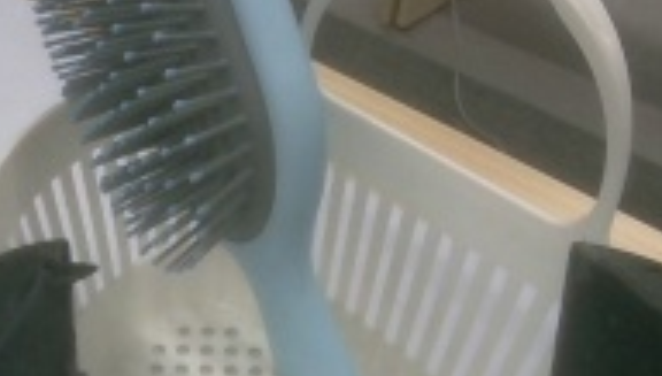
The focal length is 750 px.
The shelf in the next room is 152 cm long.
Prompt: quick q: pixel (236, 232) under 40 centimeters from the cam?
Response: Yes.

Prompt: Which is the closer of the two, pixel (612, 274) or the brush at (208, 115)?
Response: Pixel (612, 274).

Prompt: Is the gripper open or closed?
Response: It is open.

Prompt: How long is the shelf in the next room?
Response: The shelf is 152 cm long.

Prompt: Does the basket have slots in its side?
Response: Yes, it does.

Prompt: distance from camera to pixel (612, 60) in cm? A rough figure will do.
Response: 16 centimeters.

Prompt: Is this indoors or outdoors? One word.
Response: Indoors

